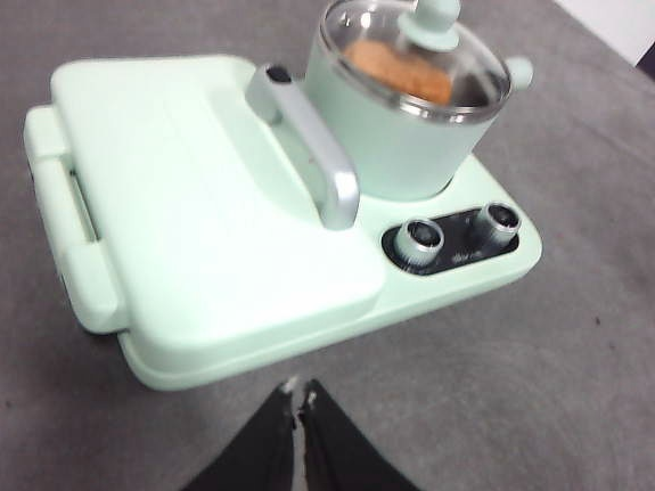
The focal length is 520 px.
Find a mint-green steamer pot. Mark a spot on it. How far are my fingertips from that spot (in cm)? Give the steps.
Where the fingertips would meet: pixel (303, 398), depth: about 12.3 cm
Mint-green steamer pot: pixel (408, 142), depth: about 37.9 cm
Ahead = object depth - fingertip depth = 37.9 - 12.3 = 25.6 cm
Right of the fingertips: about 7.9 cm
Down from the fingertips: about -12.5 cm
Total distance = sqrt(ahead^2 + right^2 + down^2) = sqrt(25.6^2 + 7.9^2 + (-12.5)^2) = 29.6 cm
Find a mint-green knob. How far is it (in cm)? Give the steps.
Location: (428, 27)
Edges: (399, 25), (453, 25)
Size in the image = 453 - 399 = 54 px
Physical size: about 3.9 cm
Depth = focal length * physical size / size in the image = 520 * 3.9 / 54 = 37.6 cm
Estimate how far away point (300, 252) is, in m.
0.33
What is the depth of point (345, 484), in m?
0.08
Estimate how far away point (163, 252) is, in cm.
30.3
